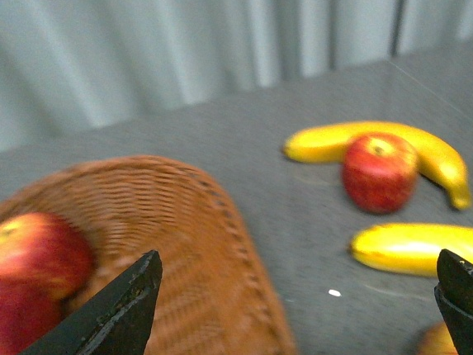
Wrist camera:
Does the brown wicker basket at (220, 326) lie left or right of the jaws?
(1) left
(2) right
1
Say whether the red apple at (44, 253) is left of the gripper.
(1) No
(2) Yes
2
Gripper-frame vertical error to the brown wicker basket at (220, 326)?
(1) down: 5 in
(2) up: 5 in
1
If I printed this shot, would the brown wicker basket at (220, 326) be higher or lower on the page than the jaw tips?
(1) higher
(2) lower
2
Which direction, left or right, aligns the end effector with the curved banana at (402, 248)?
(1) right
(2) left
1
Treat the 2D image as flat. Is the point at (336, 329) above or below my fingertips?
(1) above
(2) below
2
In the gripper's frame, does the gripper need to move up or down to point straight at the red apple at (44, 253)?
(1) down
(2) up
1
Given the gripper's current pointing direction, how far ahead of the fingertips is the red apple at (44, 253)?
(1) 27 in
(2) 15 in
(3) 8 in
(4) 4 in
4
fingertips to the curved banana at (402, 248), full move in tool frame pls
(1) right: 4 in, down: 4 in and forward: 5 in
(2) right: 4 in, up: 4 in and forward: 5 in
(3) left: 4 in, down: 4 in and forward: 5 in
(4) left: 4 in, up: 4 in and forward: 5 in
1
